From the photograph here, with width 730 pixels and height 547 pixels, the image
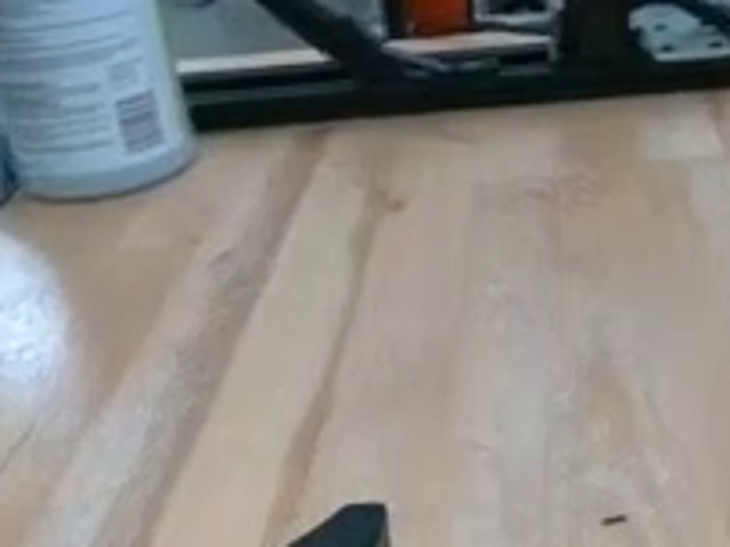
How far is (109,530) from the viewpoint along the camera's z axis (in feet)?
1.284

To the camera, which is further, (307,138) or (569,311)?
(307,138)

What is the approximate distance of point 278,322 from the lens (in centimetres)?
51.2

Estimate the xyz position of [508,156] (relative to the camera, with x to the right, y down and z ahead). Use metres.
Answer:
(0.082, -0.065, 0.653)

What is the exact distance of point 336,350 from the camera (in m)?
0.481

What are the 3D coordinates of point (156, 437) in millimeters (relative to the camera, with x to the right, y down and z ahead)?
(-76, 61, 441)

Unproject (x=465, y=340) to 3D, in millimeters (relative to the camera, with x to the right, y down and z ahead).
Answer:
(42, 27, 471)

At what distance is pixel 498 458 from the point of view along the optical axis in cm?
39.5

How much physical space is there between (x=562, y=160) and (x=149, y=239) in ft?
0.733

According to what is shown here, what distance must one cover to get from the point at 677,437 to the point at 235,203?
32.1cm

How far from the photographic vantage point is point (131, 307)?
544mm

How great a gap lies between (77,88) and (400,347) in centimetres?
27.8

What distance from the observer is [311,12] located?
2.400ft

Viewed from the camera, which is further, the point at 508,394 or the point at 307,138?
the point at 307,138

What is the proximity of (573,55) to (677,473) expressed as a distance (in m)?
0.410

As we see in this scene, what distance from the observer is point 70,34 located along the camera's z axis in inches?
25.36

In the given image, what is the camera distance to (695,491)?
14.20 inches

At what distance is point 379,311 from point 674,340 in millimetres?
129

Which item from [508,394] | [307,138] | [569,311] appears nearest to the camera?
[508,394]

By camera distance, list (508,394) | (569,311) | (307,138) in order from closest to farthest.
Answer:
1. (508,394)
2. (569,311)
3. (307,138)

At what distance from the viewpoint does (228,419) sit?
1.456 ft

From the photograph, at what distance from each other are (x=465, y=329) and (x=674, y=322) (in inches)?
3.37
